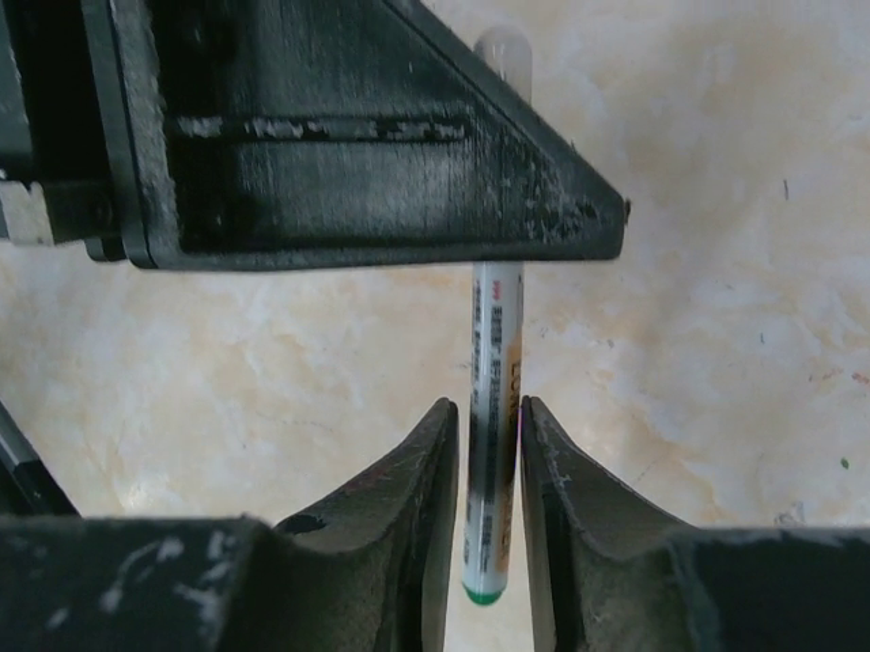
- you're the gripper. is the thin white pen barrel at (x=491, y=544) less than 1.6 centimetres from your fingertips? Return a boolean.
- false
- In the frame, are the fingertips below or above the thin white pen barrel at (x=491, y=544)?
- above
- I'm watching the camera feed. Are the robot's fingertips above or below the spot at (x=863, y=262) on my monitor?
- below
